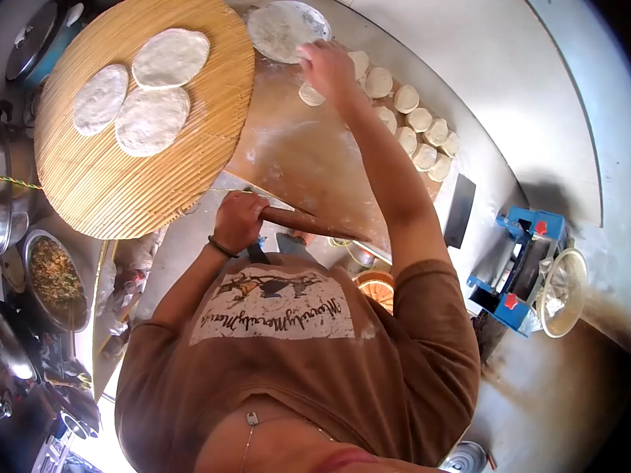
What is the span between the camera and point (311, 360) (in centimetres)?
20.4

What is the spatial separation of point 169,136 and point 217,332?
1.100 ft

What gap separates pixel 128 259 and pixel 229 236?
1.63 metres

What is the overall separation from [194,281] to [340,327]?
314 millimetres

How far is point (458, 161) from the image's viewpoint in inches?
27.78

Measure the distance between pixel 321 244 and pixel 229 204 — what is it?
59.78 inches

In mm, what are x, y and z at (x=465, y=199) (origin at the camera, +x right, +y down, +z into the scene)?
(568, -134, 780)

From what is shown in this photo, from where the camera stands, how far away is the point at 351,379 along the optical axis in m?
0.19

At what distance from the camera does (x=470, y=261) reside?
0.86 meters

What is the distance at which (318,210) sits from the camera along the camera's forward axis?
57.3cm

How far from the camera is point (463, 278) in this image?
34.33 inches

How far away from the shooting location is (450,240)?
2.557 ft

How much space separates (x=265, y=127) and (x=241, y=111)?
0.14 m

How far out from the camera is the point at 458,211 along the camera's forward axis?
0.77 meters

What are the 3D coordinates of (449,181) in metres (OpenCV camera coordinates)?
(0.453, -0.179, 0.711)

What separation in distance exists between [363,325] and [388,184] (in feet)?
0.58

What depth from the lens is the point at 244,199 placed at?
0.47 meters

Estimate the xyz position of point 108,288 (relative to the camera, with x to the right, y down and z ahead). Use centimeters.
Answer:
(-111.9, 29.4, 94.4)
